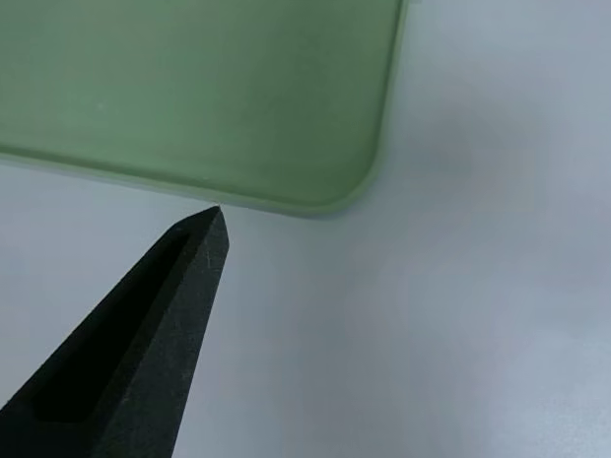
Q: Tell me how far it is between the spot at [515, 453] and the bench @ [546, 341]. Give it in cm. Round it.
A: Around 6 centimeters, point to point.
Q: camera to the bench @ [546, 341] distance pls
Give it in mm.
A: Approximately 289 millimeters.
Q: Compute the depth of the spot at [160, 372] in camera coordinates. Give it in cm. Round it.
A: Looks like 9 centimeters.
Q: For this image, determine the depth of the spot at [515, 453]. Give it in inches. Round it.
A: 11 inches from the camera.
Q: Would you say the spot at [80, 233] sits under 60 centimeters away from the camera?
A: yep
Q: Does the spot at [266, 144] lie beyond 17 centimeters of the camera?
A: yep
